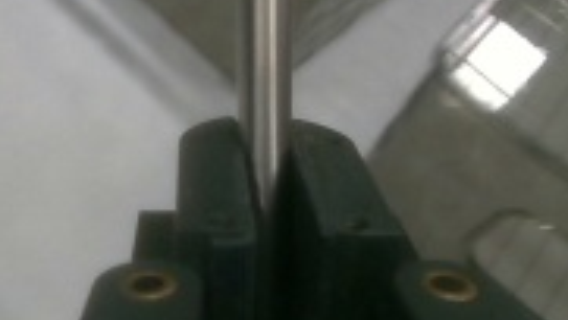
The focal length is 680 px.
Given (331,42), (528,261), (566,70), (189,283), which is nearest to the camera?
(189,283)

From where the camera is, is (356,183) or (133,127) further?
(133,127)

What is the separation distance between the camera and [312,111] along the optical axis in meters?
0.24

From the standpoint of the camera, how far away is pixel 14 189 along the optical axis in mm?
188

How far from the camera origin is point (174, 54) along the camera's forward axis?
0.23 metres

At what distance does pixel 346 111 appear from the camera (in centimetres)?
24.2

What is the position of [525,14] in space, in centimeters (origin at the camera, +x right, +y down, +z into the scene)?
(10.1, -6.2, 30.0)

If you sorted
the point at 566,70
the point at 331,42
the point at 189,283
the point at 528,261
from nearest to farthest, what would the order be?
the point at 189,283 → the point at 528,261 → the point at 331,42 → the point at 566,70

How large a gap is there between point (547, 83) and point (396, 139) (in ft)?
0.42

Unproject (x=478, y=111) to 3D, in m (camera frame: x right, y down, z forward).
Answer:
(0.041, -0.011, 0.153)

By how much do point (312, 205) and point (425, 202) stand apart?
0.349 ft

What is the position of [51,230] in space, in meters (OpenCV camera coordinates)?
(-0.065, 0.020, 0.186)

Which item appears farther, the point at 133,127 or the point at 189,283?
the point at 133,127

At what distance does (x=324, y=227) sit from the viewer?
7.5 cm

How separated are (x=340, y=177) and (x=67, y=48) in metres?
0.16

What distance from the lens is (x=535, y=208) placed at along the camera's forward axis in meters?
0.16

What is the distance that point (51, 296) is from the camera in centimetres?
17.7

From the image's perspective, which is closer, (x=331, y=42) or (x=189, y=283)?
(x=189, y=283)

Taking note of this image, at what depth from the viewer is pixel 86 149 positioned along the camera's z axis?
0.664 ft

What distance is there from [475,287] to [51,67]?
0.17 metres

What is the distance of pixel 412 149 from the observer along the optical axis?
17.5 cm

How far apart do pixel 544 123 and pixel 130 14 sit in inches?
6.28

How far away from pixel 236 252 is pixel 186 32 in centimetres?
16.7
